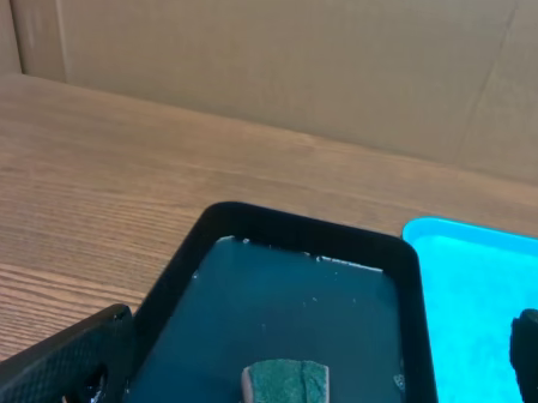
> Lining up with the green sponge — what's the left/right and up/down move for the gripper?
Left 26 mm, down 126 mm.
> How far must I translate sideways so my jaws align with the turquoise tray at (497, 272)?
Right 176 mm.
> How far does the TCP still need to travel forward to reach the level of the green sponge?
Approximately 81 mm.
